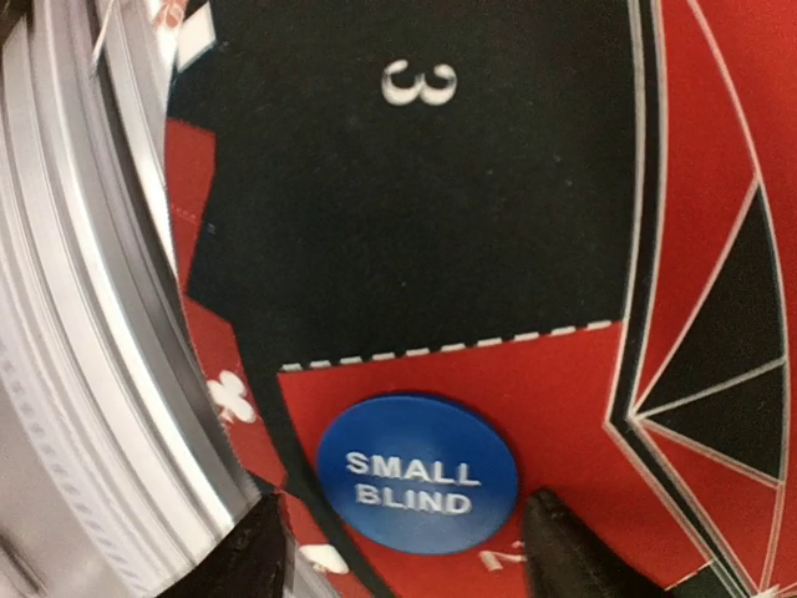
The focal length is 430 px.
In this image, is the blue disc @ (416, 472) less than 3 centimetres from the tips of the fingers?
Yes
